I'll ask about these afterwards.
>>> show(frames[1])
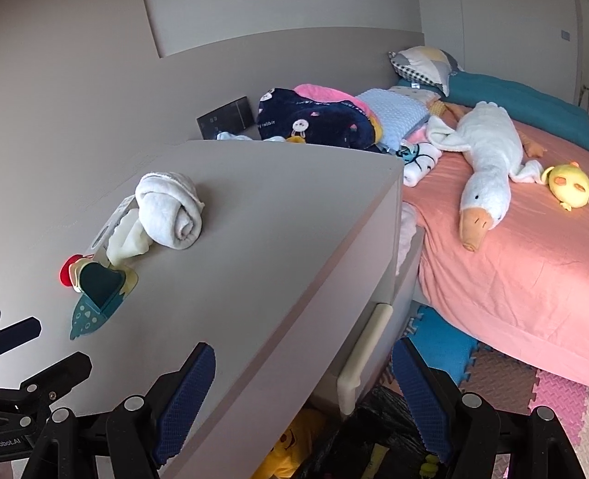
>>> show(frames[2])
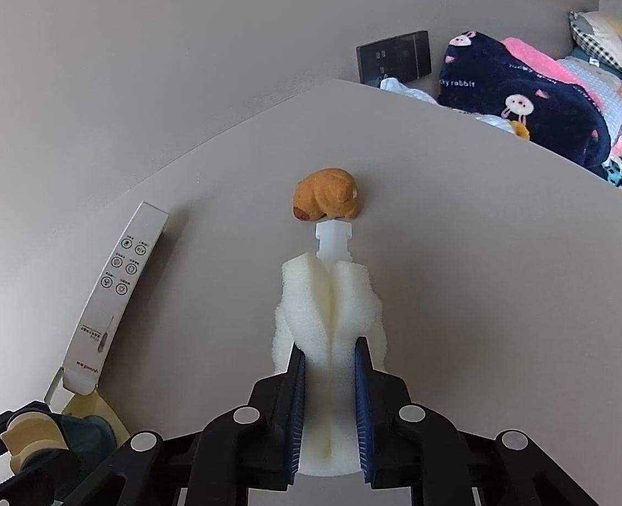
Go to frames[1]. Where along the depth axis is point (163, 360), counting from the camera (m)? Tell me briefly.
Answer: Roughly 0.18m from the viewpoint.
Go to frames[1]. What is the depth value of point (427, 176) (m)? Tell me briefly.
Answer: Looks like 0.78m.
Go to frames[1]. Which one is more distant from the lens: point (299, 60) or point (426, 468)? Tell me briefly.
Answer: Point (299, 60) is further.
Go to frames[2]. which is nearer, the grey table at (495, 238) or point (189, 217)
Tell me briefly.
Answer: The nearer one is the grey table at (495, 238).
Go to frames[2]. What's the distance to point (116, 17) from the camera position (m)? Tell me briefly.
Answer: It's about 0.22m away.
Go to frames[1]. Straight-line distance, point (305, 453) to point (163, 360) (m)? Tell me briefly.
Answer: Around 0.69m.
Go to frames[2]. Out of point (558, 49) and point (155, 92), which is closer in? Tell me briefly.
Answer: The nearer one is point (155, 92).
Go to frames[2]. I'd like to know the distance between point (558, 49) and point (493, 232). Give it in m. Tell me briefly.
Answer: Around 1.40m, point to point.
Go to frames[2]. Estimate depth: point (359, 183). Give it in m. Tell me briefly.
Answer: Estimated at 0.25m.
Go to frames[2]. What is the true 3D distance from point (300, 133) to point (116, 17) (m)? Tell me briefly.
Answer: Just about 0.23m.
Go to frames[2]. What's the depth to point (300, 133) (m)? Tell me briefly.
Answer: I'd say 0.33m.
